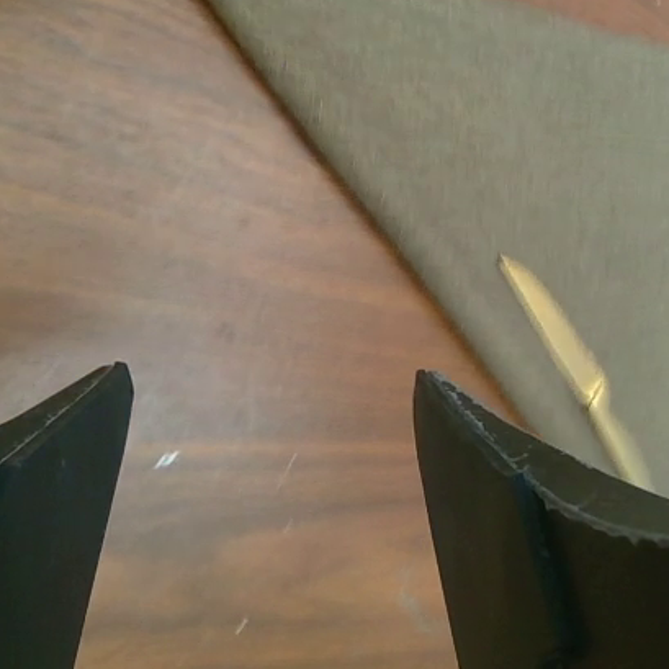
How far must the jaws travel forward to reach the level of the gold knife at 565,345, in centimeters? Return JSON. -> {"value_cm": 12.1}
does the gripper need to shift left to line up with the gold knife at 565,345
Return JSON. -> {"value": false}
